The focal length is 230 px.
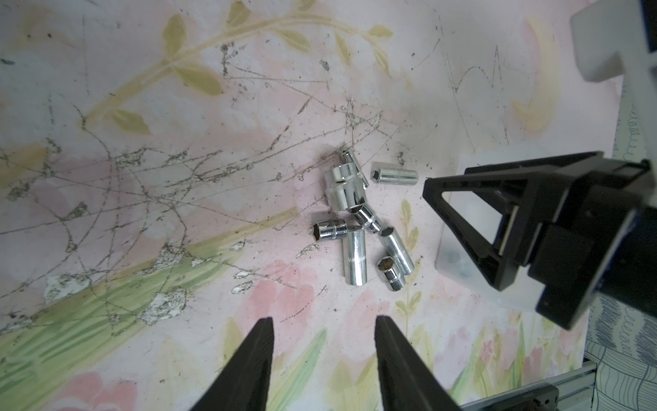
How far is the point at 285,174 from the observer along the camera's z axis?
184 millimetres

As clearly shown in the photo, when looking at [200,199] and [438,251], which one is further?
[438,251]

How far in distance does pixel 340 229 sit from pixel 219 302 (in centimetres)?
10.4

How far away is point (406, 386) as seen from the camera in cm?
6.5

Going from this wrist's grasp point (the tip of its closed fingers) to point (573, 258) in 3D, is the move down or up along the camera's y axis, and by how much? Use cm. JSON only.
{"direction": "up", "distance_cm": 2.6}

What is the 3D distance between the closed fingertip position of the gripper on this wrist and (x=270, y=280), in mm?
98

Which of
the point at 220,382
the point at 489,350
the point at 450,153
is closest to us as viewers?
the point at 220,382

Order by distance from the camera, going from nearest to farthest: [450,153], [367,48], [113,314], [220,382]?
[220,382] → [113,314] → [367,48] → [450,153]

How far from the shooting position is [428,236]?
10.22 inches

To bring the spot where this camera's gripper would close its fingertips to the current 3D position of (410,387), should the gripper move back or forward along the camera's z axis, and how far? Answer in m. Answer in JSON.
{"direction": "back", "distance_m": 0.033}

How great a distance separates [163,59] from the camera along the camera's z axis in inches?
5.75

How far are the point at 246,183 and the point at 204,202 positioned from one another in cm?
3.1

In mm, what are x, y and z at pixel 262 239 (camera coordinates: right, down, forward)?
(-47, 29, 179)

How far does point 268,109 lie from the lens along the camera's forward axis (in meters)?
0.176

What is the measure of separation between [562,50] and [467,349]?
0.457m

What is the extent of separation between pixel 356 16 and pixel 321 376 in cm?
30.4

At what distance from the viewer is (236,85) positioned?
0.542 ft

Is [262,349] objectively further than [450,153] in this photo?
No

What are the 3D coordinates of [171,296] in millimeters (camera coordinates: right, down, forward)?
(-102, 60, 155)

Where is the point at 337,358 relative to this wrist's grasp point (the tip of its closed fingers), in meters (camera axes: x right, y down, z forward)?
(0.013, 0.087, 0.120)

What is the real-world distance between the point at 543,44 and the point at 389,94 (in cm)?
31.4

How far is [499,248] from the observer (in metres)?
0.133

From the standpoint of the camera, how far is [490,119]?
11.67 inches

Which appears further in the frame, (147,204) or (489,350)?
(489,350)

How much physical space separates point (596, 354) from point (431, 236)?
0.623 metres

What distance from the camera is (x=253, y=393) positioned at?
0.236 ft

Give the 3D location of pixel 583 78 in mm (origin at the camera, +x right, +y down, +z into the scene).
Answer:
(461, -202, 406)
